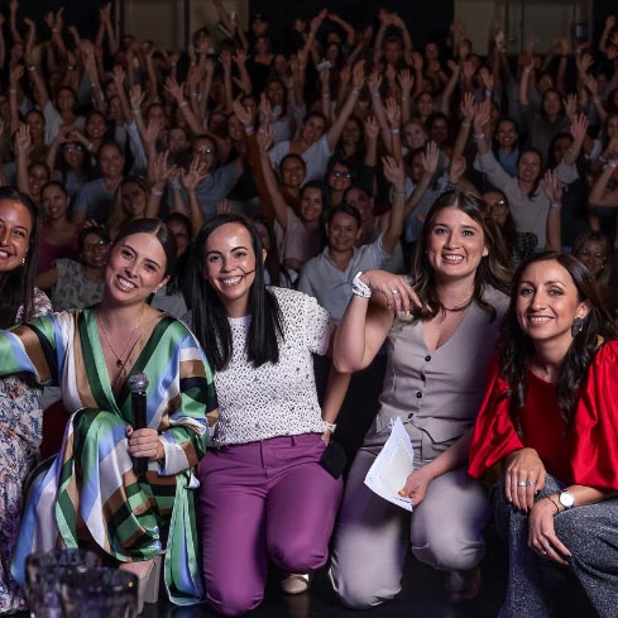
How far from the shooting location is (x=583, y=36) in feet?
39.9

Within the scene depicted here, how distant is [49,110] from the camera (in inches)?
364

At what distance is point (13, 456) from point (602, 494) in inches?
63.0

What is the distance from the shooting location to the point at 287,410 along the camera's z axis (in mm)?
4090

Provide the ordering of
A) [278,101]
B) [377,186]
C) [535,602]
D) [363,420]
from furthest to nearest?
[278,101] → [377,186] → [363,420] → [535,602]

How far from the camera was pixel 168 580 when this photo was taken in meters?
3.96

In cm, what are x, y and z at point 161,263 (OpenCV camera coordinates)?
(-40, -12, 384)

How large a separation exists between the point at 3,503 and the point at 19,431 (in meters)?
0.20

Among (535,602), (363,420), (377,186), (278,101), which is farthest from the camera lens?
(278,101)

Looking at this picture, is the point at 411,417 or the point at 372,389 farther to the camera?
the point at 372,389

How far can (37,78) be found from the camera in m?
9.38

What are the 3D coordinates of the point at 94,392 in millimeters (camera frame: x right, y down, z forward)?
(-583, 226, 3856)

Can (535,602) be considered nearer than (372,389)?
Yes

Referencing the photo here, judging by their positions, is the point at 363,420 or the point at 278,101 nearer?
the point at 363,420

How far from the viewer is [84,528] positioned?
3.77 metres

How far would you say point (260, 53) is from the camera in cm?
1065

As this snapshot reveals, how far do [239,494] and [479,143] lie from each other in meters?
4.06

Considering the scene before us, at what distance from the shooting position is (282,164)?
7.55 metres

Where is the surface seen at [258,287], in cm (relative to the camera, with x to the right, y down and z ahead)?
(-14, -6, 404)

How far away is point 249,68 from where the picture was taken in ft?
36.4

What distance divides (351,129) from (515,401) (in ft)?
15.3

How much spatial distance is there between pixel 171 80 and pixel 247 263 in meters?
4.23

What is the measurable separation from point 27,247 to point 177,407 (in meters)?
0.61
